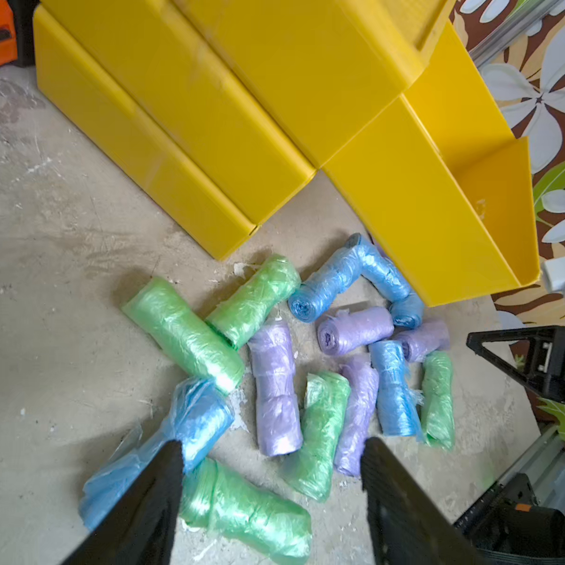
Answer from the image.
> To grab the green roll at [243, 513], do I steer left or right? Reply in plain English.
For the green roll at [243, 513], it's left.
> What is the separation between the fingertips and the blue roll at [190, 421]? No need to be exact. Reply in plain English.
That's about 6 inches.
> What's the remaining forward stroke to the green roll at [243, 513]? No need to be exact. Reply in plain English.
3 inches.
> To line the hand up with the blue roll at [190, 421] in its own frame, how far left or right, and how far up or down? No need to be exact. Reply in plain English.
The sideways and vertical offset from the gripper's axis to the blue roll at [190, 421] is 2 inches left and 4 inches down.
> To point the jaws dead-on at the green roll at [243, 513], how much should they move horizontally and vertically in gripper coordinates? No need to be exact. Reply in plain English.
It's 1 inch to the left and 6 inches down.
